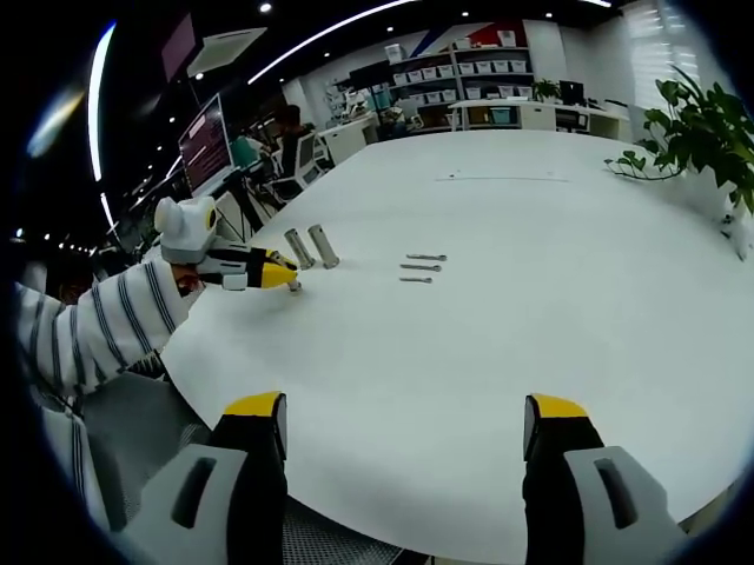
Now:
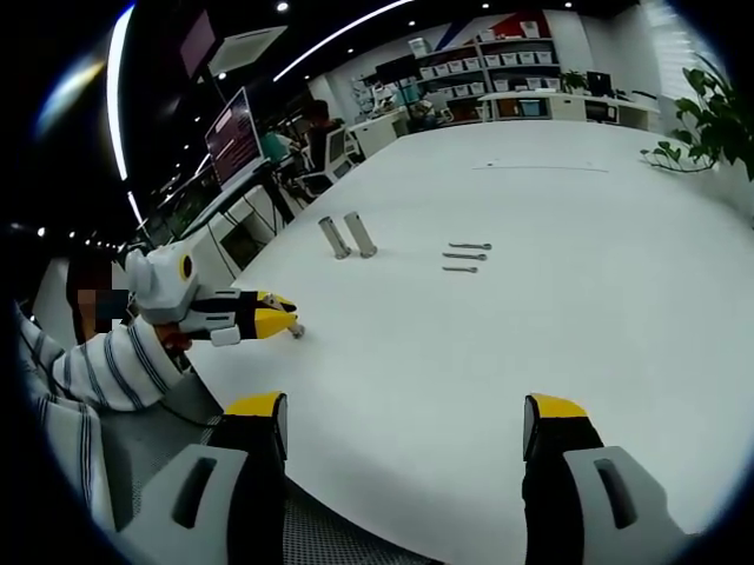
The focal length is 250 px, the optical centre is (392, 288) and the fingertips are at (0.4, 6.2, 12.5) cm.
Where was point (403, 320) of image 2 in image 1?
[362, 329]
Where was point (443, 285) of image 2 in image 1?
[400, 295]
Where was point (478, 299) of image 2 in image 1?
[432, 308]
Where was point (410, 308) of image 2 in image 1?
[369, 317]
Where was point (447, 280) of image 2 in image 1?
[404, 289]
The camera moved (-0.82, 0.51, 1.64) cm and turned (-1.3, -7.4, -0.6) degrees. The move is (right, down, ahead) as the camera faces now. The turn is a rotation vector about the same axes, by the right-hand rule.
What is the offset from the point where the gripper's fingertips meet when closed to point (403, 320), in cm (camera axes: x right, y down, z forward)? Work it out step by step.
Match in image 1: (362, 329)
Lens distortion: small
Without the rotation = (362, 329) rotated by (1.3, 7.4, 0.6) degrees = (394, 323)
Parallax in x = 394 − 403 = -9 px, too small to triangulate
Estimated depth ≈ 24.1 cm
Right of the camera = (x − centre x) × depth ÷ focal length = (403 − 392) × 24.1 ÷ 250 = 1.1 cm
Down from the camera = (y − centre y) × depth ÷ focal length = (320 − 288) × 24.1 ÷ 250 = 3.1 cm
From the fingertips = (right, down, depth) − fingertips = (1.1, 3.1, 24.1) − (0.4, 6.2, 12.5) = (0.7, -3.1, 11.6) cm
Would the fingertips close on that exact spot? no
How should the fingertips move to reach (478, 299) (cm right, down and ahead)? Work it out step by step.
Match in image 1: (432, 308)
Lens distortion: too large to triangulate
Estimated depth ≈ 22.6 cm
Right of the camera ≈ 8.1 cm
Down from the camera ≈ 1.1 cm
From the fingertips = (right, down, depth) − fingertips = (8.1, 1.1, 22.6) − (0.4, 6.2, 12.5) = (7.7, -5.1, 10.1) cm
Would the fingertips close on that exact spot? no
